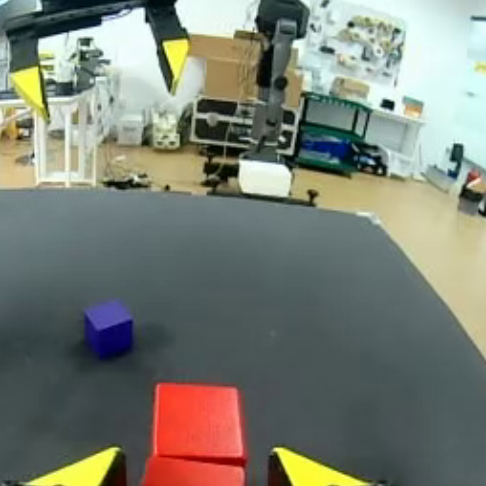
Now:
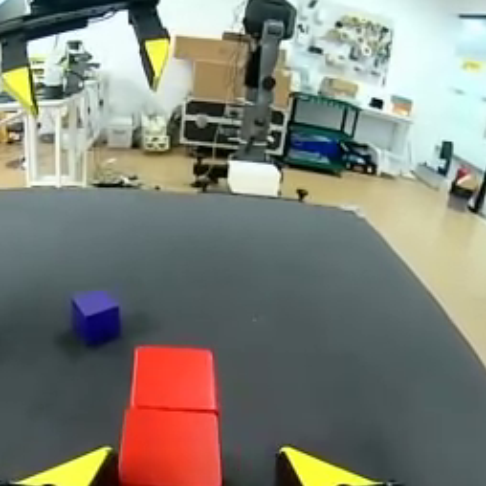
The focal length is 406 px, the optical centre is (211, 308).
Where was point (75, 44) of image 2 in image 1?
[86, 41]
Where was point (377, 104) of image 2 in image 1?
[389, 105]
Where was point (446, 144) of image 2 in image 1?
[457, 147]
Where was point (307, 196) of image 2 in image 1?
[317, 197]
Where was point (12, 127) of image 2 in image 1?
[21, 123]
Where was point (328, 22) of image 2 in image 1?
[340, 21]
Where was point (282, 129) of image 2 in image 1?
[293, 129]
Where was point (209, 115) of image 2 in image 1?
[220, 114]
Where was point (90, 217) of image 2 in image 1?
[101, 217]
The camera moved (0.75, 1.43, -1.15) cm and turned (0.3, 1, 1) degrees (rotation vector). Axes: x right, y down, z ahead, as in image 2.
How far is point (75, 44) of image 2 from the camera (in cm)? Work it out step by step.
In image 1: (86, 41)
Lens distortion: too large to triangulate
Depth ≈ 165.9 cm
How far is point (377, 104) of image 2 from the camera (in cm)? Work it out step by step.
In image 1: (389, 105)
Lens distortion: too large to triangulate
Depth ≈ 378.0 cm
